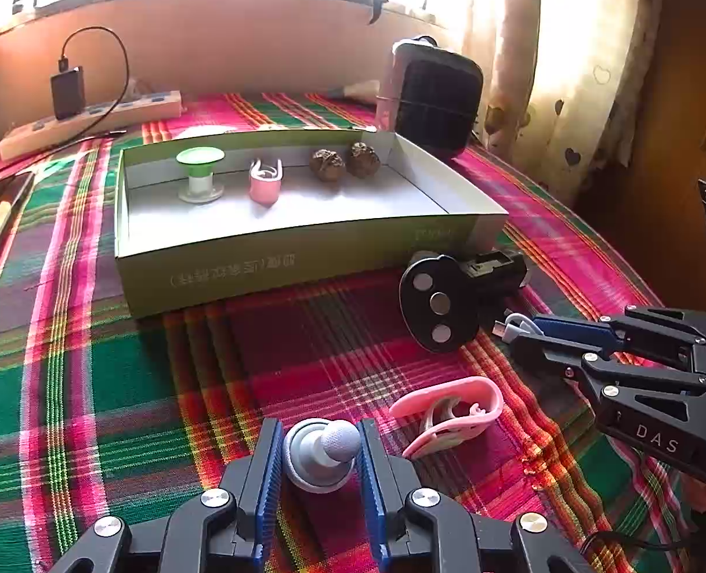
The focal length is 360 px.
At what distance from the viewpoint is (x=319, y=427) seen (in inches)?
4.24

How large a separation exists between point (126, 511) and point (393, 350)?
13.3 cm

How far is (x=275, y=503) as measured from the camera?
8.0cm

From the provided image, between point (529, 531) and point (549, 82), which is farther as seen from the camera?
point (549, 82)

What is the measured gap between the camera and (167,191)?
23.0cm

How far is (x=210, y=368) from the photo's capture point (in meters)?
0.136

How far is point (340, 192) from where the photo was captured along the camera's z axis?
27.2 centimetres

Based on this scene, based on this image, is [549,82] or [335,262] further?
[549,82]

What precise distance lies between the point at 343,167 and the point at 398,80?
145 mm

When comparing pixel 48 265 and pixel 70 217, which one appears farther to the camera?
pixel 70 217

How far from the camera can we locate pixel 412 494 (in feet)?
0.241

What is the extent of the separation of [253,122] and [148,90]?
217 millimetres

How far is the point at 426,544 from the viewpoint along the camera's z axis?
61 millimetres

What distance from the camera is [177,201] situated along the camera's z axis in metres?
0.222

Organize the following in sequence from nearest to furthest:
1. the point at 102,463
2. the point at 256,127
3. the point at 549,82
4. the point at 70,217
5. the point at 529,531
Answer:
1. the point at 529,531
2. the point at 102,463
3. the point at 70,217
4. the point at 256,127
5. the point at 549,82

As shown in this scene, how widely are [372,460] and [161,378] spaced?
9.3 cm

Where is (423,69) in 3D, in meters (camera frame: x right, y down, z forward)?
(0.077, -0.229, 0.322)

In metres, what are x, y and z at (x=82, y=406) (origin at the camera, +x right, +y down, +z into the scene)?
(-0.108, 0.045, 0.107)

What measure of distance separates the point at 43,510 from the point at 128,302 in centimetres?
9.6

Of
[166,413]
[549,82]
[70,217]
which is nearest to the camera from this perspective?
[166,413]

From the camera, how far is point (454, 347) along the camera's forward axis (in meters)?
0.169

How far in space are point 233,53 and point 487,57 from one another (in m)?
0.423

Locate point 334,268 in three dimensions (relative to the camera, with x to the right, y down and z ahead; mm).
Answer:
(-9, -9, 184)
